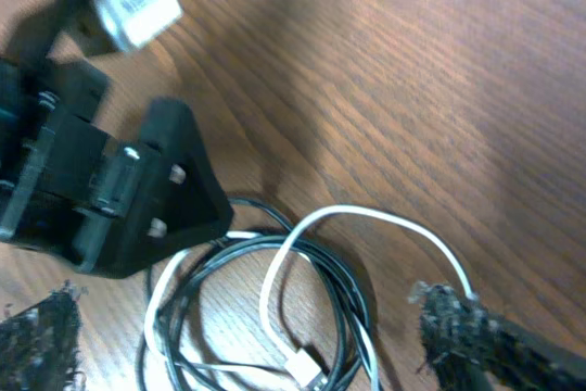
Query: please estimate depth for the plug seen at x=302, y=367
(A) 19.3 cm (B) 9.8 cm
Result: (A)
Query: Identify whether the end effector should move up or down in the wrist image to point at the plug seen at x=302, y=367.
(A) down (B) up
Result: (A)
Query: Should the TCP slide left or right to align with the plug seen at x=302, y=367?
(A) left (B) right
Result: (B)
